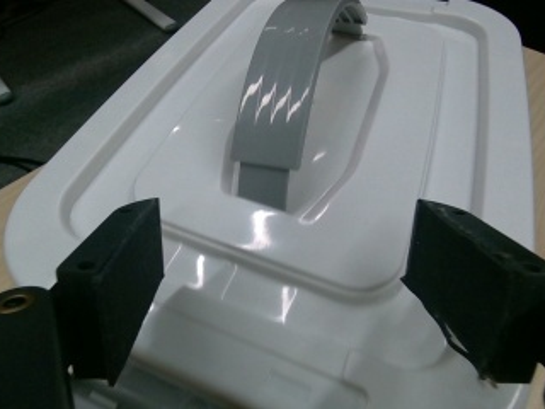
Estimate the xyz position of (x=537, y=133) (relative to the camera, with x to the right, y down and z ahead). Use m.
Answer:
(0.245, -0.065, 0.353)

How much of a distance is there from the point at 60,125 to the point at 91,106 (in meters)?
0.133

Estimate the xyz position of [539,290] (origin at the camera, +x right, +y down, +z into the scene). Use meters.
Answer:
(0.046, 0.015, 0.066)

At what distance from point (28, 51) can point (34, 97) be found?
0.355m

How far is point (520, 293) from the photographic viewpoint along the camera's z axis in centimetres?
6.6

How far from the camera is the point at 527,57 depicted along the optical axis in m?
0.428

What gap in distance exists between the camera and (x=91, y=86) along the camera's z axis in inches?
55.35

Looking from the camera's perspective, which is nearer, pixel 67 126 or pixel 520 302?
pixel 520 302

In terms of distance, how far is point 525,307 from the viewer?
0.067 meters

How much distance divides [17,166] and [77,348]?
4.416 feet

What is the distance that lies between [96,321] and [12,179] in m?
1.317

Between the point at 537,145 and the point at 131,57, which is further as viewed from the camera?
the point at 131,57

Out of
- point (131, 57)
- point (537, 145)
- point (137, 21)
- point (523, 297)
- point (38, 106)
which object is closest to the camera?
point (523, 297)

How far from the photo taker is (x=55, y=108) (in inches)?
52.01

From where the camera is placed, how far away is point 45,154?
3.889 ft

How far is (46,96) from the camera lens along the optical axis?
1.364 metres

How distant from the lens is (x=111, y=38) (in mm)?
1623
